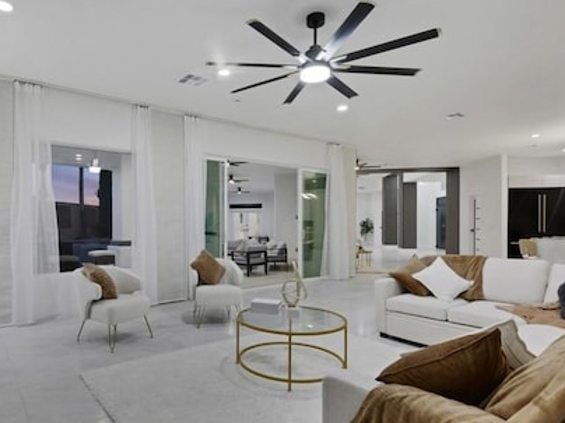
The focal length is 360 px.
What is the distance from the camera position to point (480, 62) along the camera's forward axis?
168 inches

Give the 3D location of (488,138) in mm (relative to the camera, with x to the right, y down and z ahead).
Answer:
(3962, -1417, 8101)

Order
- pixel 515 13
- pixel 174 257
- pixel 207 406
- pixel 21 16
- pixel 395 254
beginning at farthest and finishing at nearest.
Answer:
1. pixel 395 254
2. pixel 174 257
3. pixel 515 13
4. pixel 21 16
5. pixel 207 406

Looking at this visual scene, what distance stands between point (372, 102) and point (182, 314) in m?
3.96

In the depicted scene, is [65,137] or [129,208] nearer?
[65,137]

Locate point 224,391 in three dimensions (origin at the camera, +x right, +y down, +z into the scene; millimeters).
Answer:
(-431, 1297, 2463)

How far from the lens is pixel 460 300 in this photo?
3955 millimetres

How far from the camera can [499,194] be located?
33.6 feet

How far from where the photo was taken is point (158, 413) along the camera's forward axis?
6.89 ft

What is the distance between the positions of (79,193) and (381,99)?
539cm

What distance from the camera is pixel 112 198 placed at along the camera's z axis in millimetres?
7003

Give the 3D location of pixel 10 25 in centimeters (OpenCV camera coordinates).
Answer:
(-238, -163, 281)

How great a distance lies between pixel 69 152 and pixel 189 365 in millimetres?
4270

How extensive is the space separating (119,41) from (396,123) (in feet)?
15.8

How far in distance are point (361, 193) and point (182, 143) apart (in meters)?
11.5

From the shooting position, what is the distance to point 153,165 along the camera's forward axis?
5.03 metres

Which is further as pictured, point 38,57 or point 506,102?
point 506,102

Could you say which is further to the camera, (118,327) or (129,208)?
(129,208)

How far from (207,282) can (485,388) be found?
3.41m

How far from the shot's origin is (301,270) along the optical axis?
747cm

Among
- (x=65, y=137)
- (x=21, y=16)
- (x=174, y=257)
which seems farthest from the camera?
(x=174, y=257)

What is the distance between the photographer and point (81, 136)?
4.38m

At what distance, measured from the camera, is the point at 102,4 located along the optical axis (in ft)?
8.73
